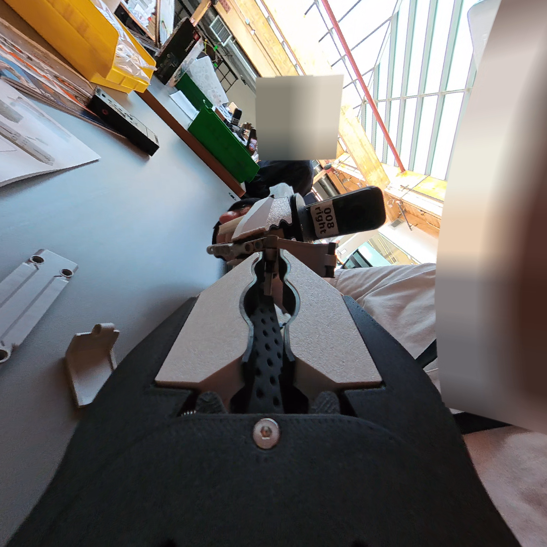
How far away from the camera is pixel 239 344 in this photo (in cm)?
7.5

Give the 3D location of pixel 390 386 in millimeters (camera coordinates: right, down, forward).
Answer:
(32, 31, 63)

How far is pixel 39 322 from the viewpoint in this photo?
0.133 meters

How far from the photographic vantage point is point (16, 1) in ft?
1.196

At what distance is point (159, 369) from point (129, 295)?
0.153m

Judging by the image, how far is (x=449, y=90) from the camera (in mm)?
4633

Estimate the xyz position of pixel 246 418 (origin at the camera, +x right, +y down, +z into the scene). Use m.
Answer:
(-0.006, 0.033, 0.053)

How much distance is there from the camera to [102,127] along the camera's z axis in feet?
1.139

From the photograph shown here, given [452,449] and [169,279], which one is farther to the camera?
[169,279]

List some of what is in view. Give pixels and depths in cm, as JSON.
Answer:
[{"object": "grey table", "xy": [118, 222], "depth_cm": 24.1}, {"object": "small grey bracket", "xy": [88, 363], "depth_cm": 13.7}, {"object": "long grey plate", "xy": [32, 293], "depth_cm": 13.3}]

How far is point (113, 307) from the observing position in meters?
0.175

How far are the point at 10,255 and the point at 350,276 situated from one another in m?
0.434

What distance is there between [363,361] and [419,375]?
0.015 meters

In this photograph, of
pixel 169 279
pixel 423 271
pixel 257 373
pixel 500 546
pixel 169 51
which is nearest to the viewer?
pixel 500 546

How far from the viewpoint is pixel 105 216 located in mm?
231

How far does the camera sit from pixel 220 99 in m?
1.495

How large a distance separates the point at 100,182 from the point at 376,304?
388 millimetres

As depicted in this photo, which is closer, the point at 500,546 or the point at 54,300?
the point at 500,546
